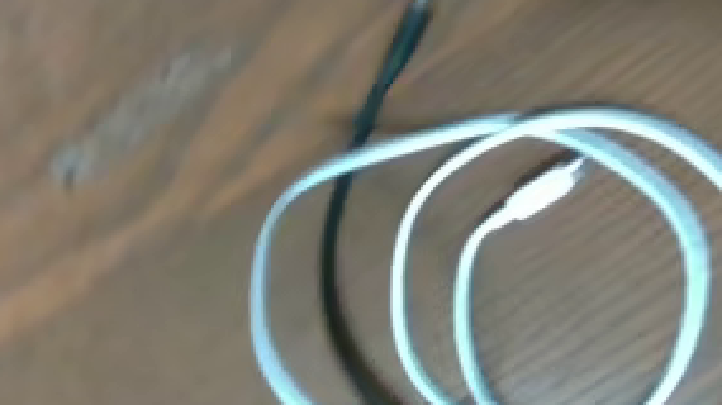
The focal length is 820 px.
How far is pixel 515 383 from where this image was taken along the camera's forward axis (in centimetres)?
25.0

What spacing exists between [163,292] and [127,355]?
2.8cm

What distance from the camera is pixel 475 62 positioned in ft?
0.841

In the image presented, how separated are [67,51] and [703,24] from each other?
0.714 ft

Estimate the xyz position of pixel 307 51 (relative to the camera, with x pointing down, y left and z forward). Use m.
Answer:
(-0.049, 0.017, 0.276)

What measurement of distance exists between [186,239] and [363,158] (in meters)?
0.071

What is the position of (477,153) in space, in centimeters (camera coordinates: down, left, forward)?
(-1.5, -3.7, 25.5)

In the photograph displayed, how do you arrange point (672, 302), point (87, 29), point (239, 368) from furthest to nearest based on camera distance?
1. point (87, 29)
2. point (239, 368)
3. point (672, 302)

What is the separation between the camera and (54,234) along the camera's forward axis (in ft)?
1.017

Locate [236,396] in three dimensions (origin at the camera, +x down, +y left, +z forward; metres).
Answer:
(0.067, 0.042, 0.283)

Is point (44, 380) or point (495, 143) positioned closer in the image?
point (495, 143)

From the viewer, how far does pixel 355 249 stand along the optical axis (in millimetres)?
269

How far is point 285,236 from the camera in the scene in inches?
10.93

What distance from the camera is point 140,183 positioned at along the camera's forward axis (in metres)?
0.297

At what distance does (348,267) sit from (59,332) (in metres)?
0.116

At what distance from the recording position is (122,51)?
0.987ft

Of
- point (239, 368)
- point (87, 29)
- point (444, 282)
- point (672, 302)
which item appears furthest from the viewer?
point (87, 29)

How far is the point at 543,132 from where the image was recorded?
0.815ft

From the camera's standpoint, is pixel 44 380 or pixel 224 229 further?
pixel 44 380

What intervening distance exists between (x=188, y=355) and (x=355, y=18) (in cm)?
12.8

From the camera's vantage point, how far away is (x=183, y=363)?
29.1cm

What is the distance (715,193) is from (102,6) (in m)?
0.217

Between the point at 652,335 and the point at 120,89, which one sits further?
the point at 120,89
